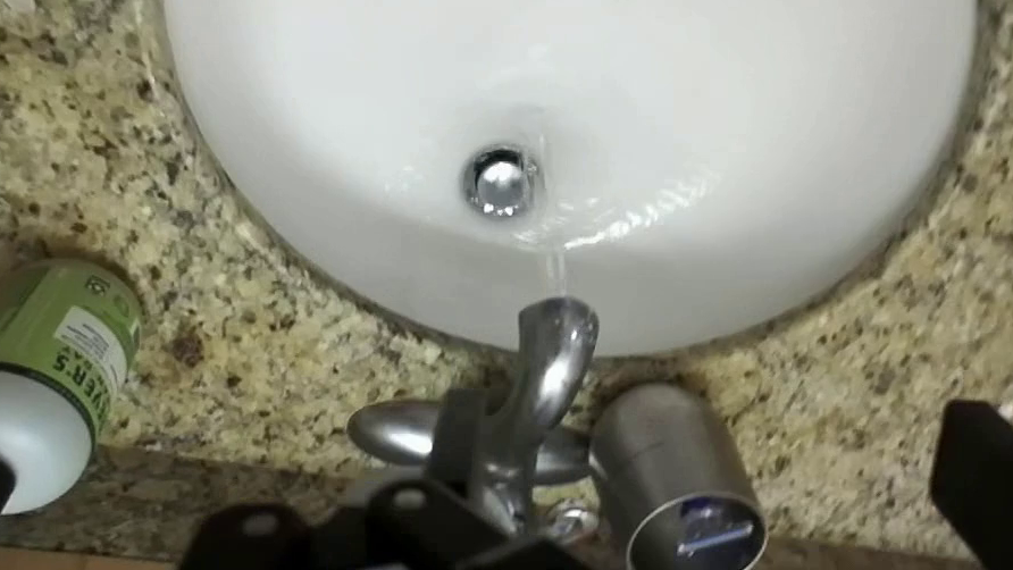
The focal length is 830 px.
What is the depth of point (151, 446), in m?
0.49
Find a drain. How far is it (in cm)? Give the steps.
Pixel: (501, 173)
Edge pixels: (462, 181), (541, 181)
Apparent size = 541 − 462 = 79 px
Physical size ≈ 4.2 cm
Distance = focal length × physical size ÷ apparent size = 830 × 4.2 ÷ 79 = 44.1 cm
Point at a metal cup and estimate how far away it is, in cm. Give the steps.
Pixel: (678, 499)
Edge pixels: (606, 516), (741, 463)
Apparent size = √((741 − 606)² + (516 − 463)²) = 145 px
Physical size ≈ 8.1 cm
Distance = focal length × physical size ÷ apparent size = 830 × 8.1 ÷ 145 = 46.4 cm
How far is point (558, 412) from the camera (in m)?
0.42
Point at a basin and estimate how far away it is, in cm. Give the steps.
Pixel: (617, 112)
Edge pixels: (201, 135), (954, 135)
Apparent size = 954 − 201 = 753 px
Physical size ≈ 39.2 cm
Distance = focal length × physical size ÷ apparent size = 830 × 39.2 ÷ 753 = 43.2 cm
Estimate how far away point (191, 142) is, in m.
0.40
